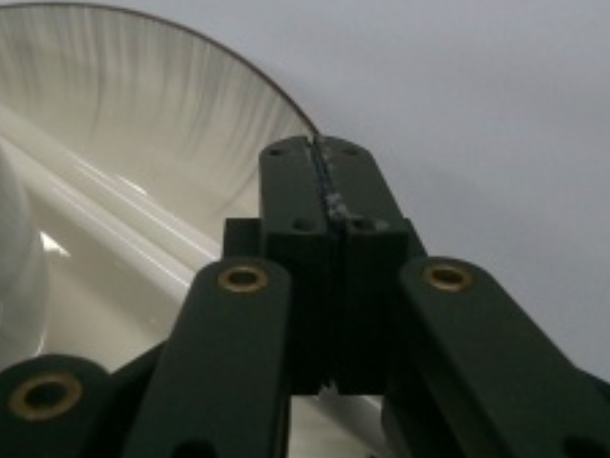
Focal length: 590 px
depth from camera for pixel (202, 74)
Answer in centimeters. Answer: 14.2
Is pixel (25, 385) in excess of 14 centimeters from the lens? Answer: nope
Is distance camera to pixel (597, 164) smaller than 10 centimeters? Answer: nope
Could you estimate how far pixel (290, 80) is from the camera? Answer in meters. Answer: 0.174
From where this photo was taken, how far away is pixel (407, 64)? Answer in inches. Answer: 6.8
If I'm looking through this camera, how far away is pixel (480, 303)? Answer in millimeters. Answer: 73
